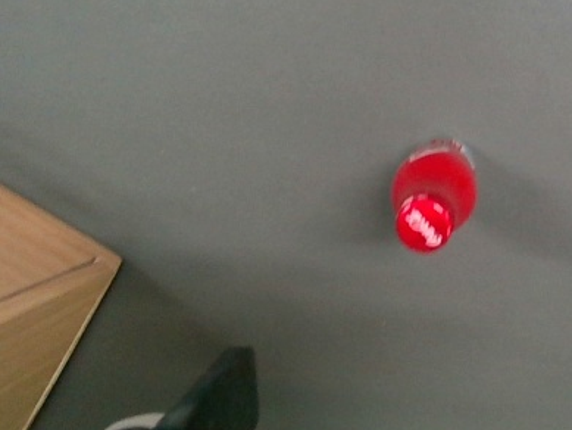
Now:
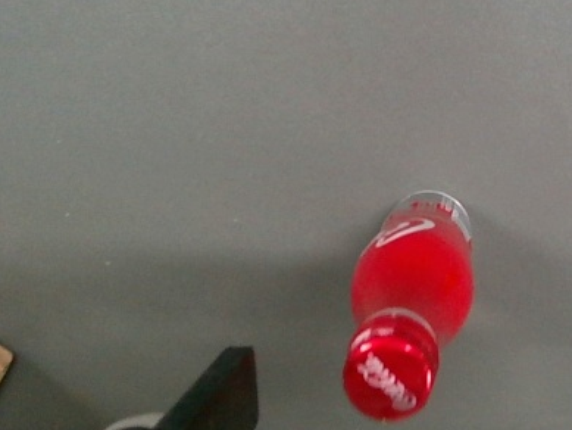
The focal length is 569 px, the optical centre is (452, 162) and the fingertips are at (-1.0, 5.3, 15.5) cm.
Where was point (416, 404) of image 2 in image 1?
[441, 242]
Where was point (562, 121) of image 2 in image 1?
[546, 82]
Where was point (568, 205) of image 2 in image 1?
[550, 147]
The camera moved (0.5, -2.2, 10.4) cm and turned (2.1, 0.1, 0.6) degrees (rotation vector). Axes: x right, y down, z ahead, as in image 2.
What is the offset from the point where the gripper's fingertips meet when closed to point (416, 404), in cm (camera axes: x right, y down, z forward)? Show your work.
In image 1: (441, 242)
Lens distortion: small
Without the rotation = (441, 242) rotated by (-2.1, -0.1, -0.6) degrees = (441, 264)
Shift in y = 264 - 404 = -140 px
Pixels from centre = 264 - 162 = 102 px
Depth = (focal length * move down - pixels from centre * move ahead) / shift = (569 * (-2.2) - 102 * 10.4) / (-140) = (-1251.8 - 1060.8) / (-140) = -2312.6 / (-140) = 16.5 cm
Right of the camera = (x - centre x) * depth / focal length = (416 - 452) * 16.5 / 569 = -1.0 cm
Down from the camera = (y - centre y) * depth / focal length = (404 - 162) * 16.5 / 569 = 7.0 cm
Offset = (right, down, depth) - fingertips = (-1.0, 7.0, 16.5) - (-1.0, 5.3, 15.5) = (0.0, 1.7, 1.0) cm
Is that point where the fingertips would close? no
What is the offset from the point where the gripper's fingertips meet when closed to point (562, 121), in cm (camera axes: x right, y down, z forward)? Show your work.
In image 1: (546, 82)
Lens distortion: small
Without the rotation = (546, 82) rotated by (-2.1, -0.1, -0.6) degrees = (544, 102)
Shift in y = 102 - 121 = -19 px
Pixels from centre = 102 - 162 = -60 px
Depth = (focal length * move down - pixels from centre * move ahead) / shift = (569 * (-2.2) - (-60) * 10.4) / (-19) = (-1251.8 - (-624)) / (-19) = -627.8 / (-19) = 33.0 cm
Right of the camera = (x - centre x) * depth / focal length = (562 - 452) * 33.0 / 569 = 6.4 cm
Down from the camera = (y - centre y) * depth / focal length = (121 - 162) * 33.0 / 569 = -2.4 cm
Offset = (right, down, depth) - fingertips = (6.4, -2.4, 33.0) - (-1.0, 5.3, 15.5) = (7.4, -7.7, 17.5) cm
Is that point where the fingertips would close? no
